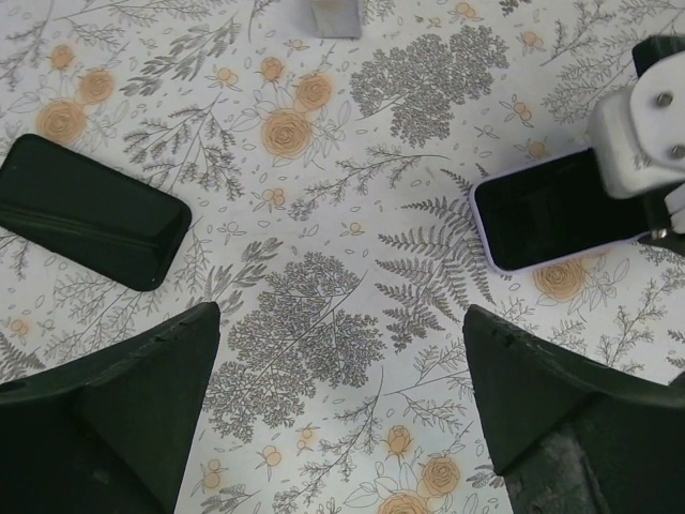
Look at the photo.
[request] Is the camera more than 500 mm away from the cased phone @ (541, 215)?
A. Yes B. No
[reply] B.
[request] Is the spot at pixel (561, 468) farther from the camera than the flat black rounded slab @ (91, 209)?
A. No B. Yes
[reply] A.
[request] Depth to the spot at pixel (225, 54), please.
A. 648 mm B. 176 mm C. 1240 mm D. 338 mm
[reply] D.
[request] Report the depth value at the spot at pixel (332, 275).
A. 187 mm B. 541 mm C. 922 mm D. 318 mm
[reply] D.
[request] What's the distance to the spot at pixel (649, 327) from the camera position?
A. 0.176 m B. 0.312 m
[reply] B.
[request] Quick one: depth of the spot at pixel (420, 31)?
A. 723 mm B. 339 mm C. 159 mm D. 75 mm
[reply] B.
